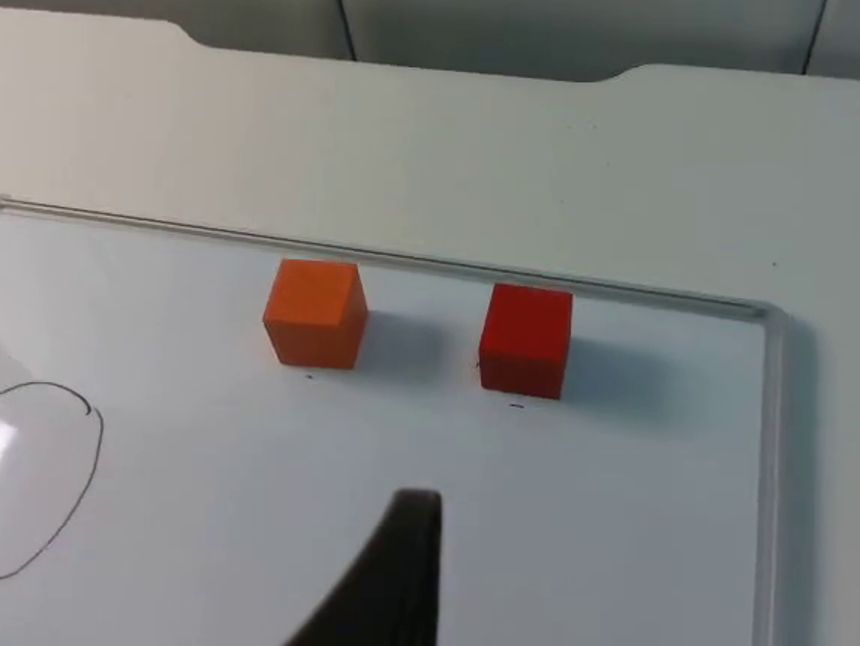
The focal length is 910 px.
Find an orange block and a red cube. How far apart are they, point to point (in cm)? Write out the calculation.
Orange block: pixel (315, 317), depth ≈ 55.2 cm
Red cube: pixel (525, 345), depth ≈ 53.2 cm
Offset in the image plane ≈ 12.7 cm
Depth offset = 55.2 - 53.2 = 2.0 cm
Straight-line distance = sqrt(offset in the image plane^2 + depth offset^2) = sqrt(12.7^2 + 2.0^2) = 12.9 cm
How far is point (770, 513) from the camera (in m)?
0.521
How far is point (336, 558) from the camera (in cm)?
52.0
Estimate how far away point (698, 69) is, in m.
0.745
